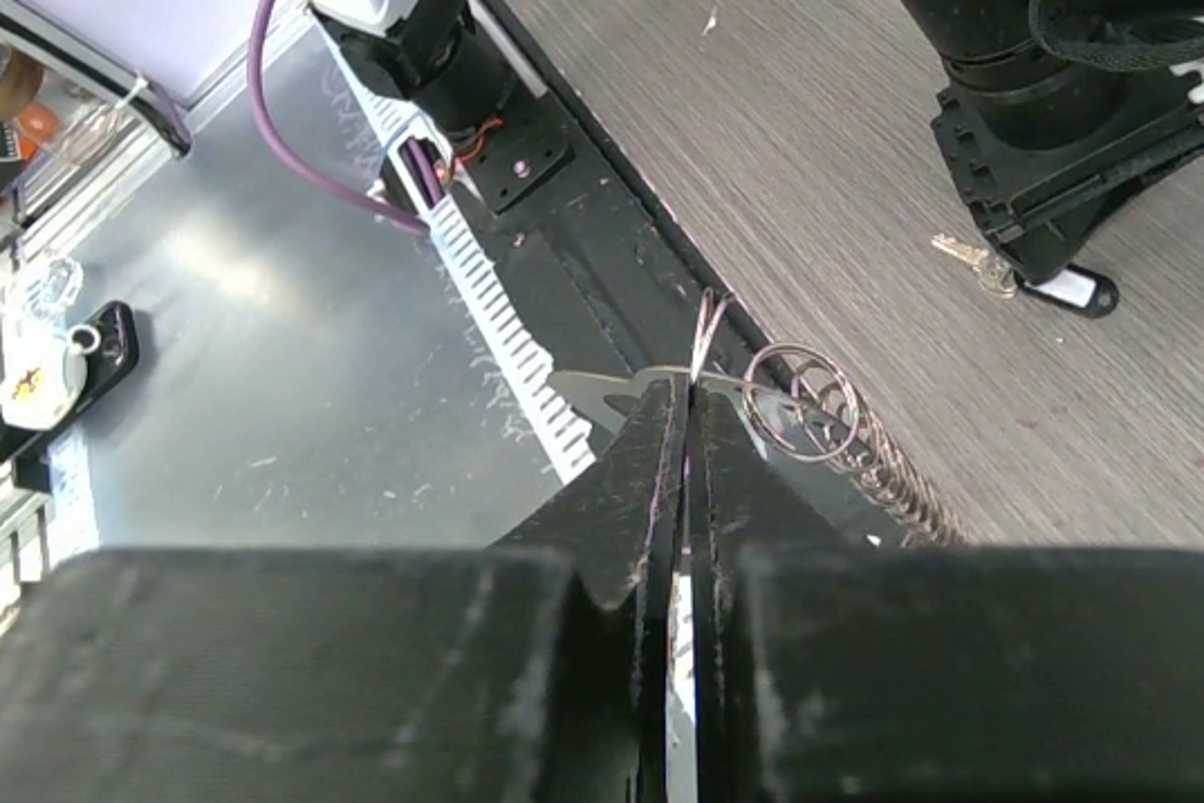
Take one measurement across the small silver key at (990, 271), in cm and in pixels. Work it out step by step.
Real size ~ 4.4 cm
Opposite edges: (950, 236), (1014, 292)
Size in the image = sqrt((1014 - 950)**2 + (292 - 236)**2) = 85 px
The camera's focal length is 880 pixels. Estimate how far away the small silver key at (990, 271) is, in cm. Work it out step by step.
Depth = focal length * real size / size in the image = 880 * 4.4 / 85 = 45.6 cm
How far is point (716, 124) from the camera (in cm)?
54.6
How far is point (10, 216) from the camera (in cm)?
89.9
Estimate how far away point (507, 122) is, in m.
0.615
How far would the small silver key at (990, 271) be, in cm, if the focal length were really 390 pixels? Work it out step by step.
Depth = focal length * real size / size in the image = 390 * 4.4 / 85 = 20.2 cm
